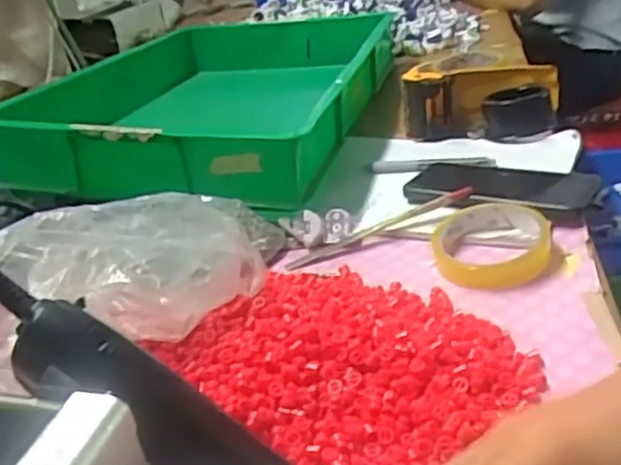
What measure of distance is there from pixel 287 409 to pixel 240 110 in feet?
2.66

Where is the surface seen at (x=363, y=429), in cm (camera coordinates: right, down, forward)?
(3.0, 11.4, 39.3)

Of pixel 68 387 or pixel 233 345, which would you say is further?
pixel 233 345

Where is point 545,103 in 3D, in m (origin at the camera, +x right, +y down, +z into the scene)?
(0.256, -0.141, 0.740)

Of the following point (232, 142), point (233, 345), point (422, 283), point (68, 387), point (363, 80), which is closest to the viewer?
point (68, 387)

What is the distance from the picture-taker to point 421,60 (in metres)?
1.19

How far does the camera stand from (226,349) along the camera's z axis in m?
0.46

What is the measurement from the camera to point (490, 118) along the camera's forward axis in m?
0.76

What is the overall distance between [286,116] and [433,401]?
77.2cm

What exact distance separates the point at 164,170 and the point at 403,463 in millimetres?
428

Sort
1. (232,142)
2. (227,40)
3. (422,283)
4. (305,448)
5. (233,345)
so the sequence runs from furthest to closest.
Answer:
(227,40) → (232,142) → (422,283) → (233,345) → (305,448)

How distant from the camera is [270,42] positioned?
130.2cm

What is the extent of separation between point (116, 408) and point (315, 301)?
0.26m

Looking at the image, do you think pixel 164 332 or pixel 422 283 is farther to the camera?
pixel 422 283

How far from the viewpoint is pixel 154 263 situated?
0.48m

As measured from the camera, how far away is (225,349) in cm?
45.6

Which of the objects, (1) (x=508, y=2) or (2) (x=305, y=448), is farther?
(1) (x=508, y=2)

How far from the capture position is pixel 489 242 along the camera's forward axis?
570 mm

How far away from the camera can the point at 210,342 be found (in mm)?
474

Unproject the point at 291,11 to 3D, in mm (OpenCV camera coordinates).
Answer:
(-44, -516, 1585)

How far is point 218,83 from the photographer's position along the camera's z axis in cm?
123.9

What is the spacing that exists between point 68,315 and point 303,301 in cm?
21.3

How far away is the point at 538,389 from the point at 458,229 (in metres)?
0.20
